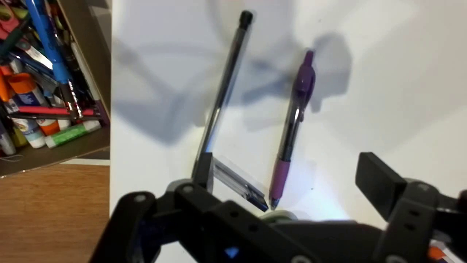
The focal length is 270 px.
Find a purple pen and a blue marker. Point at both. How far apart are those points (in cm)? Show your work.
Purple pen: at (304, 82), depth: about 19.5 cm
Blue marker: at (47, 44), depth: about 35.3 cm
Difference across the image: about 30.8 cm
Depth difference = 35.3 - 19.5 = 15.8 cm
Distance = sqrt(difference across the image^2 + depth difference^2) = sqrt(30.8^2 + 15.8^2) = 34.6 cm
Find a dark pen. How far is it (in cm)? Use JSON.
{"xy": [226, 80], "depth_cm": 18.9}
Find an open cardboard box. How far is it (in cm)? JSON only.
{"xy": [87, 37], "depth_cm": 36.3}
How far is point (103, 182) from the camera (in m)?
1.033
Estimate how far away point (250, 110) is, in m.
0.205
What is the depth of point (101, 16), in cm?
48.6
